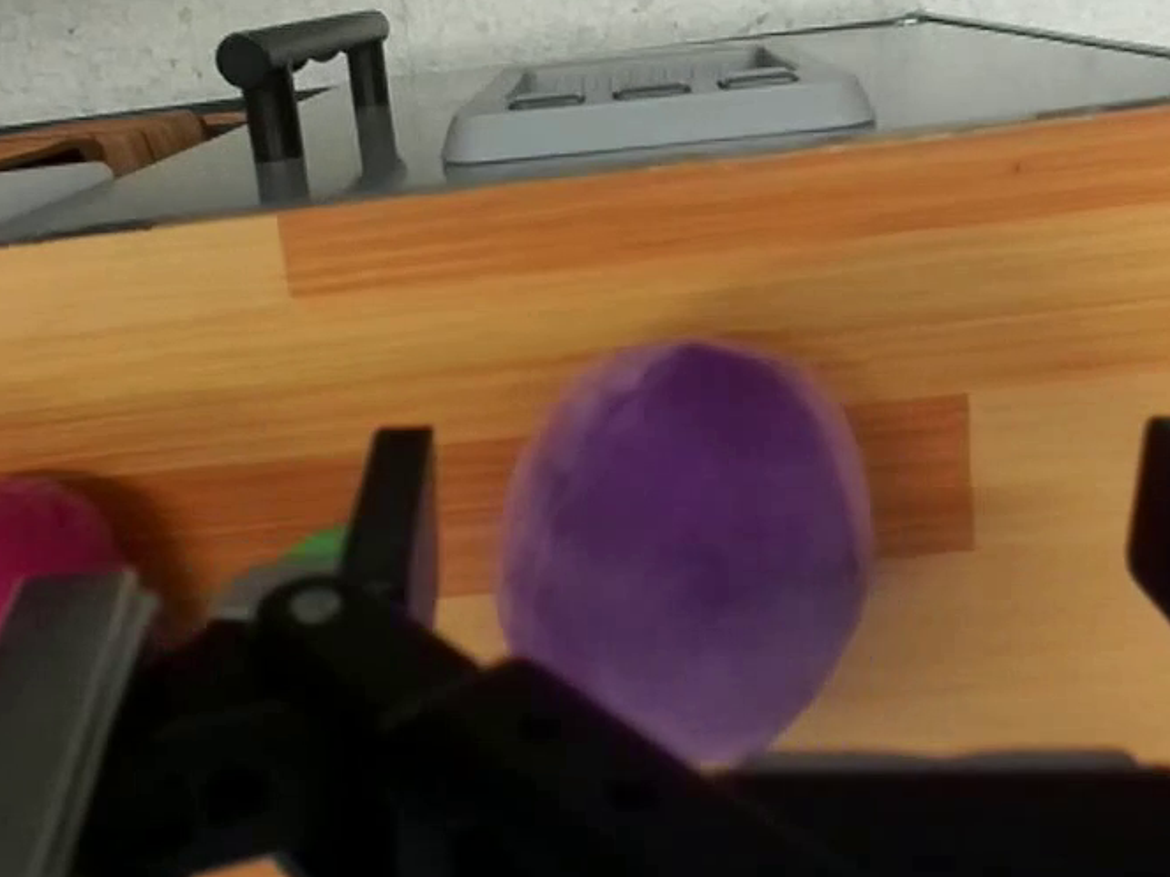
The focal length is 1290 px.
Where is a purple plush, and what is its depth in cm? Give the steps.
Location: (689, 510)
Edge pixels: (537, 436), (851, 633)
Size in pixels = sqrt((851 - 537)^2 + (633 - 436)^2) = 371 px
Real size: about 6.2 cm
Distance from the camera = focal length * real size / size in pixels = 1290 * 6.2 / 371 = 21.6 cm
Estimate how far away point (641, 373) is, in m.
0.21
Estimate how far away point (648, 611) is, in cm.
20.3
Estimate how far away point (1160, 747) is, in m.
0.25
